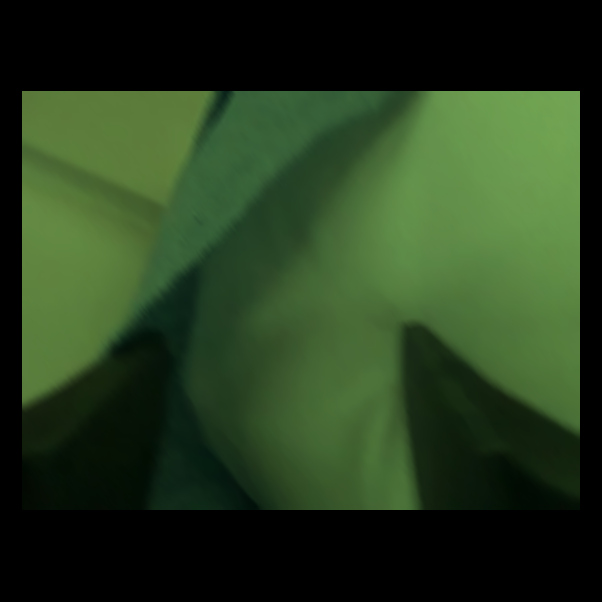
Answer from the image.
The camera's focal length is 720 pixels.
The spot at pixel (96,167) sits 87.0 cm from the camera.
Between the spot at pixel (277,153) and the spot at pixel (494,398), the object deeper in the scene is the spot at pixel (277,153).
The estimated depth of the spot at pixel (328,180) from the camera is 15.3 cm.
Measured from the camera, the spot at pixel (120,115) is 76.0 cm away.
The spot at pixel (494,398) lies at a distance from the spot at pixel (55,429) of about 5.9 cm.
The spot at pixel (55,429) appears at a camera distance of 9.3 cm.
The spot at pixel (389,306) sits 14.2 cm from the camera.
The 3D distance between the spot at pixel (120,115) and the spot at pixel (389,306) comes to 68.3 cm.
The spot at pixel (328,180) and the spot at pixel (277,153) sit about 1.3 cm from each other.
